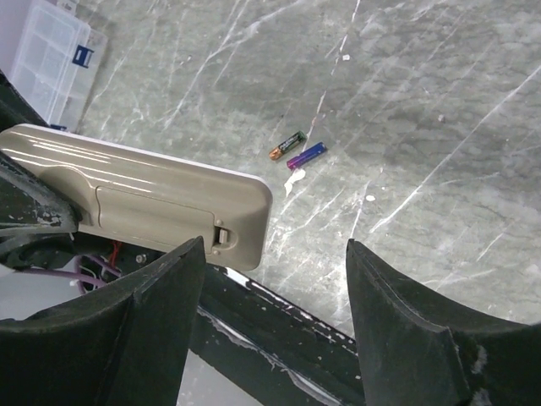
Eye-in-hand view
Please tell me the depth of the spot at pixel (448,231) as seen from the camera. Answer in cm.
Close to 31.4 centimetres.
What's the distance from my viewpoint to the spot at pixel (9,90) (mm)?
Estimated at 191 millimetres.
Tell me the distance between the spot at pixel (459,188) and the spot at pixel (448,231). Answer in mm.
The distance is about 39 millimetres.
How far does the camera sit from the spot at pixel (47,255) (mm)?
Close to 410 millimetres.
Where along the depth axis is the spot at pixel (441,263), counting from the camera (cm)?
The depth is 31.6 centimetres.
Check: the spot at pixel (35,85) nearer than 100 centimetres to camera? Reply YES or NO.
YES
